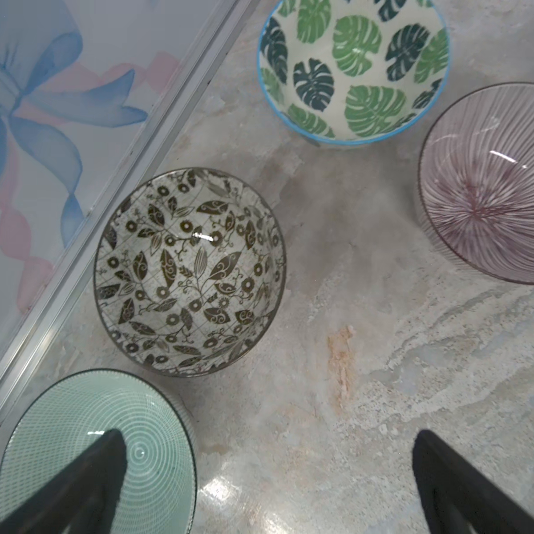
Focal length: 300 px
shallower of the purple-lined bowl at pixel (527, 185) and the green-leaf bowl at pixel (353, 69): purple-lined bowl
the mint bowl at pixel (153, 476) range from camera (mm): 213
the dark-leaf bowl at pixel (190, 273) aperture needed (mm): 116
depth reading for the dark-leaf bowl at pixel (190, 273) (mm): 222
